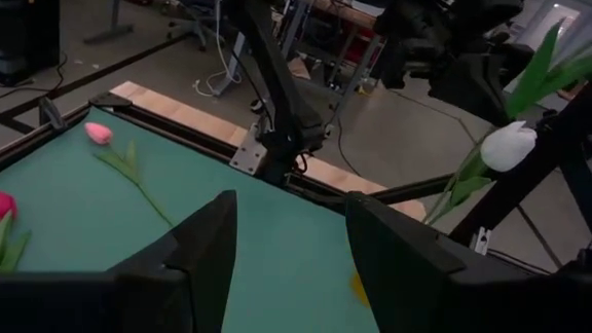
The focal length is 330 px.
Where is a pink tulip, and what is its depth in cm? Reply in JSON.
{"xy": [100, 133], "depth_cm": 57.4}
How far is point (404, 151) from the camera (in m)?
3.14
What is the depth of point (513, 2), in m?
0.31
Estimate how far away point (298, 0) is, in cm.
236.2
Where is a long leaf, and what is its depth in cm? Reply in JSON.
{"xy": [522, 98], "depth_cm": 30.6}
